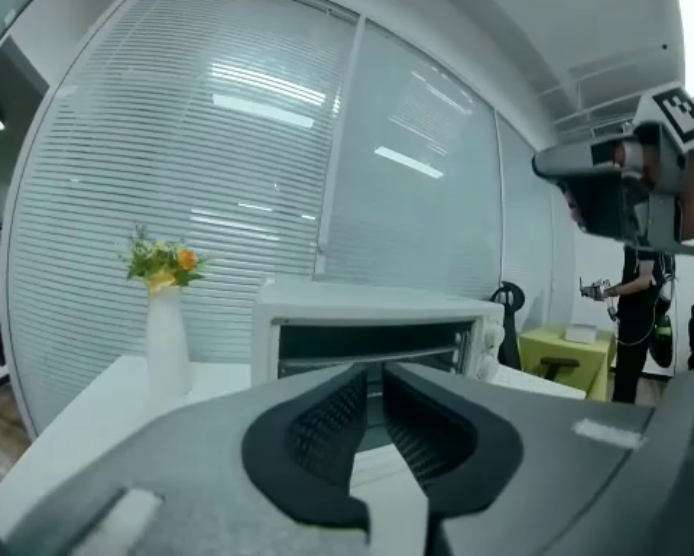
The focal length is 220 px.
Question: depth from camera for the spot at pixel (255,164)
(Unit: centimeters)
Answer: Around 59.4 cm.

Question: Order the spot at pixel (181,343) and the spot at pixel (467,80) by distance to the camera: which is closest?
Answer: The spot at pixel (181,343).

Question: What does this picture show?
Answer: It shows a gripper's dark, textured jaws in front of a white toaster oven, with a white vase of flowers to the left and a person in the background on the right.

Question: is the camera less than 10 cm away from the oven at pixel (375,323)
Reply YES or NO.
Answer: NO.

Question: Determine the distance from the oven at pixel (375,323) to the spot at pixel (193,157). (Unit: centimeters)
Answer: Around 68.3 cm.

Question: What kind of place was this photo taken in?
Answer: It was taken indoors, in a room with glass partitions and blinds.

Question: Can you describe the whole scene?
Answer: A gripper reaches toward a white countertop oven, and a white vase holding yellow and orange flowers stands to the left on a white surface. Behind them are glass panels with blinds that reflect the ceiling lights. On the right, another piece of equipment with a black-and-white marker hangs in view, and a person in dark clothes stands near a yellow-green table.

